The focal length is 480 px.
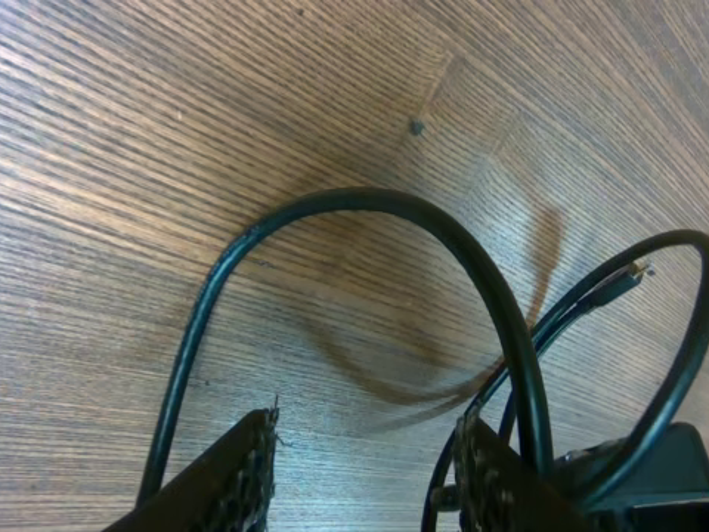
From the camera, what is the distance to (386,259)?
6.87 inches

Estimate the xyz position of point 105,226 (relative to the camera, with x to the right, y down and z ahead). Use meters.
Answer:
(-0.067, -0.011, 0.131)

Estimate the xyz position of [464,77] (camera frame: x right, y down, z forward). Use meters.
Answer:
(0.037, -0.063, 0.159)

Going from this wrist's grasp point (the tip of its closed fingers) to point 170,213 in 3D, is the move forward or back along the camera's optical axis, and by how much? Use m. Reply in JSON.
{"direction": "forward", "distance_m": 0.042}

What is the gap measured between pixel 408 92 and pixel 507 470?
0.120 metres

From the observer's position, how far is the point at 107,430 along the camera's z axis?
15.4 centimetres

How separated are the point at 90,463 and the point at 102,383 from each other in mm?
31

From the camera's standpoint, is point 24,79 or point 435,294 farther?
point 435,294

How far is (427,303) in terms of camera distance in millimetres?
192

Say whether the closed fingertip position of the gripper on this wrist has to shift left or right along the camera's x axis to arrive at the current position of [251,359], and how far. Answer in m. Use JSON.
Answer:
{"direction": "left", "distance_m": 0.038}

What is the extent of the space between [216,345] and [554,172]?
0.482 ft

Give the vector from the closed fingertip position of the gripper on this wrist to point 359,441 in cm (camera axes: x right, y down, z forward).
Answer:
(0.0, 4.1, 11.1)

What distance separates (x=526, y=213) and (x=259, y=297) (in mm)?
114

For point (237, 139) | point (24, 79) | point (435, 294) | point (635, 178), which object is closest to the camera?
point (24, 79)

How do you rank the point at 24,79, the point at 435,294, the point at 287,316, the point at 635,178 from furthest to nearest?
the point at 635,178, the point at 435,294, the point at 287,316, the point at 24,79

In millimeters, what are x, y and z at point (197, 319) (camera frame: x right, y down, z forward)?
(-48, 17, 150)

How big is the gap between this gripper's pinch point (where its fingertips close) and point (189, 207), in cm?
8.3

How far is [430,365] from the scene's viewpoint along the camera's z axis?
20.7 centimetres

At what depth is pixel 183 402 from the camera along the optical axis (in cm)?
16.2

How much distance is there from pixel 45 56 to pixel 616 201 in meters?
0.221

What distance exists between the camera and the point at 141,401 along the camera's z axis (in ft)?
0.510

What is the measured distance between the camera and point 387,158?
0.522ft

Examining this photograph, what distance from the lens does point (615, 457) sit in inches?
5.26

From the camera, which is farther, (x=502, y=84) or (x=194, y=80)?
(x=502, y=84)

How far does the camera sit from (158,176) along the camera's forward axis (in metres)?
0.132

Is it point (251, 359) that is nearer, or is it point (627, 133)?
point (251, 359)

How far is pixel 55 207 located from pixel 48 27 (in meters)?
0.042
